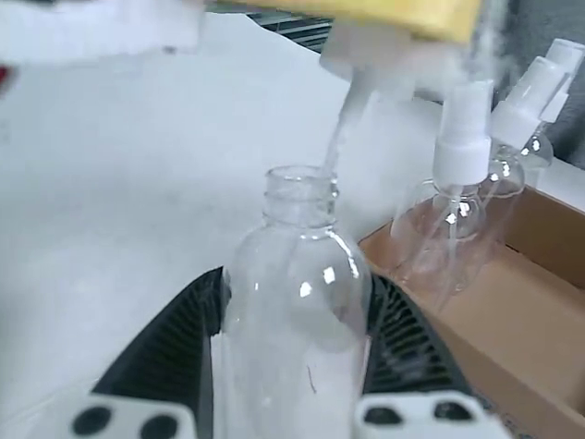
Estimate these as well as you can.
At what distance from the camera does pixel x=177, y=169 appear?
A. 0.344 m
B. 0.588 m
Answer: A.
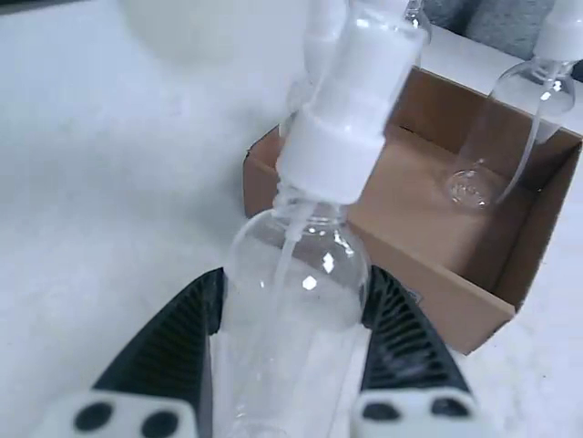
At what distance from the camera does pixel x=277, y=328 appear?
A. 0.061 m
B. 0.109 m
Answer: B.
